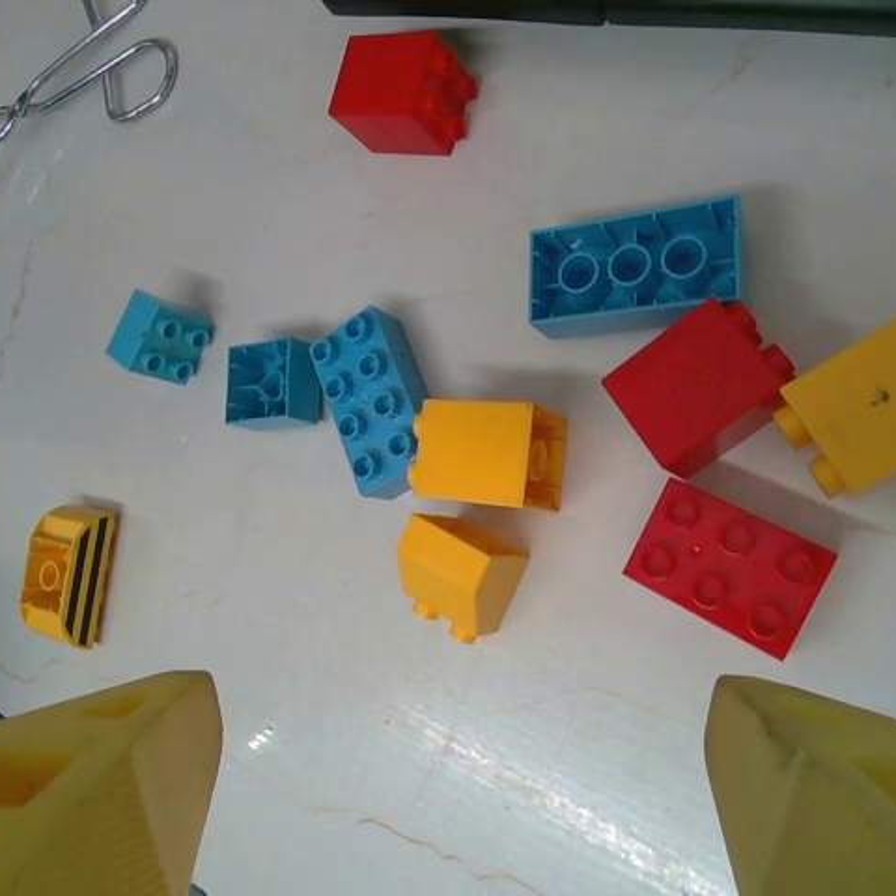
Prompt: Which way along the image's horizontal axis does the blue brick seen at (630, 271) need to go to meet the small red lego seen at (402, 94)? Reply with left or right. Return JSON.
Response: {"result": "left"}

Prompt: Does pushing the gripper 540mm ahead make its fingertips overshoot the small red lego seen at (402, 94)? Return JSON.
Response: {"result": true}

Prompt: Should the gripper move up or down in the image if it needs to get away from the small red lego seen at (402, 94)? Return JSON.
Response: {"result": "down"}

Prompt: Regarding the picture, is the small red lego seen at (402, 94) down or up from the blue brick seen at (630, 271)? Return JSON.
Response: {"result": "up"}

